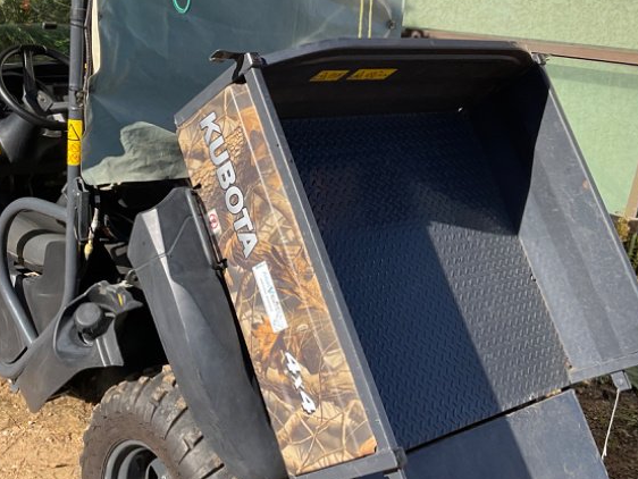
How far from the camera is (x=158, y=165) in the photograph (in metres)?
2.84

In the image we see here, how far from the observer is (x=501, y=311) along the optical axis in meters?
3.06

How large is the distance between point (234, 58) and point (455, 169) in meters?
1.14

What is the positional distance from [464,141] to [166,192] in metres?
1.08

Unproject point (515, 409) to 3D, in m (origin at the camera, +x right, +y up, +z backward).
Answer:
(0.63, -0.54, -2.96)

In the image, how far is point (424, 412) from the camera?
2732 millimetres

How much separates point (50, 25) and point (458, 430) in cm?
252

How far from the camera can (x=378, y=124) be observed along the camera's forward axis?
3012mm

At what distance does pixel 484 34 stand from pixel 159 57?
161 inches

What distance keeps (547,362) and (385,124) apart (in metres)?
0.97

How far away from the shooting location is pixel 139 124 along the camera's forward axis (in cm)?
282

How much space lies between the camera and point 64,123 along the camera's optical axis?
350 centimetres

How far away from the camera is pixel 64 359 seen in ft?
9.47

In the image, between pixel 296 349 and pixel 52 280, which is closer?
pixel 296 349

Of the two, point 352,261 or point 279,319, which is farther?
point 352,261

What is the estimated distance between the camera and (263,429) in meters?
2.41

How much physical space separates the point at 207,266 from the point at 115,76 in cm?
73

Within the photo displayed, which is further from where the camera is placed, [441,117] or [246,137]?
[441,117]

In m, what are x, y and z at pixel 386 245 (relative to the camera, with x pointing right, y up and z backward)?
(0.21, -0.02, -2.87)

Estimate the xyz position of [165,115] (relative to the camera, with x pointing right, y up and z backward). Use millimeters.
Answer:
(-509, 412, -2894)

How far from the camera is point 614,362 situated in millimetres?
3017
